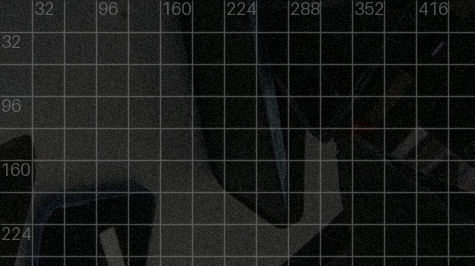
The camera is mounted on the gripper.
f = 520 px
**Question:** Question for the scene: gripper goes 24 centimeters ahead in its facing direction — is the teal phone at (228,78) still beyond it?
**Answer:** nope

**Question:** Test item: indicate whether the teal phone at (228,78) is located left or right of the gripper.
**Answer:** right

